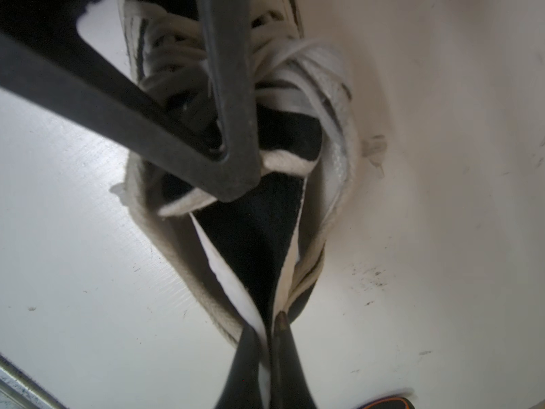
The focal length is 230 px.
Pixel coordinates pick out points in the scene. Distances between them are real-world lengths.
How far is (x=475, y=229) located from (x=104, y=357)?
1.158ft

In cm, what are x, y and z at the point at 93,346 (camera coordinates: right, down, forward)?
(-15.4, 11.3, 18.9)

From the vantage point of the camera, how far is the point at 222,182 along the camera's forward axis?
72 millimetres

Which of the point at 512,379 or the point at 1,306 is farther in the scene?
the point at 512,379

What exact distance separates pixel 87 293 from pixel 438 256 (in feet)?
1.017

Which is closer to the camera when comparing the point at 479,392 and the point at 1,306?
the point at 1,306

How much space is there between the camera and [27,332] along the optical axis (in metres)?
0.175

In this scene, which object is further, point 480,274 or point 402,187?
point 480,274

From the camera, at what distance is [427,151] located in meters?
0.194

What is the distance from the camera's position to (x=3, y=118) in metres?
0.135

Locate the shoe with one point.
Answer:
[148, 226]

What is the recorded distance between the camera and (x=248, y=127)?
0.063m

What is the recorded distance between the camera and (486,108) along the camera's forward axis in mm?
194

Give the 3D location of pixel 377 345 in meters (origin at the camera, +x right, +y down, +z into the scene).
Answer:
(0.107, 0.135, 0.244)

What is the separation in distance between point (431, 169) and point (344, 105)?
164 millimetres

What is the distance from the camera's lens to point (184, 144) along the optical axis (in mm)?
61

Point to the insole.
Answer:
(247, 240)

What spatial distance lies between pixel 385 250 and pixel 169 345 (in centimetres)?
20.9

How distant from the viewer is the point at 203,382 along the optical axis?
219 millimetres
